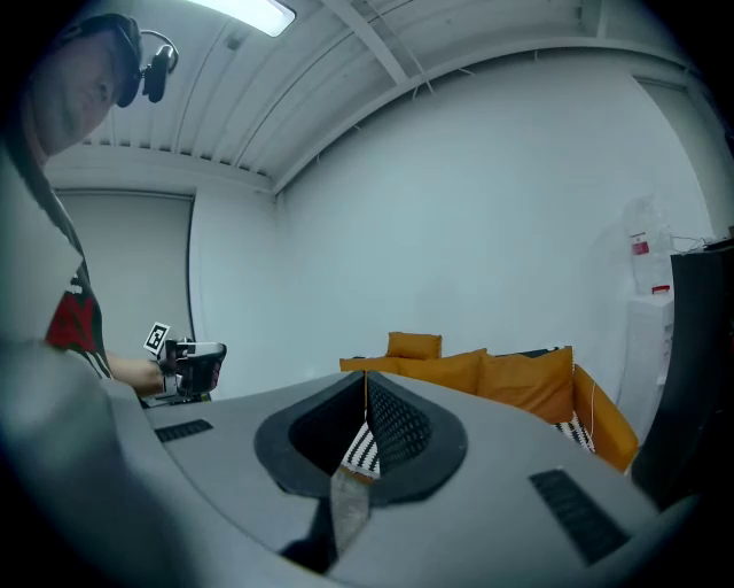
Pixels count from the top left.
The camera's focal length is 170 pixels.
depth reading for the sofa at column 492, row 373: 665 mm
range to the spot at column 479, row 281: 900 mm
depth to the spot at column 484, row 258: 883 mm
the spot at column 407, row 267 camera depth: 1135 mm
farther-by the spot at column 313, row 204 vs the spot at column 502, row 351: 811 mm
the spot at column 345, row 206 depth (from camera): 1415 mm
depth to the spot at column 382, row 154: 1220 mm
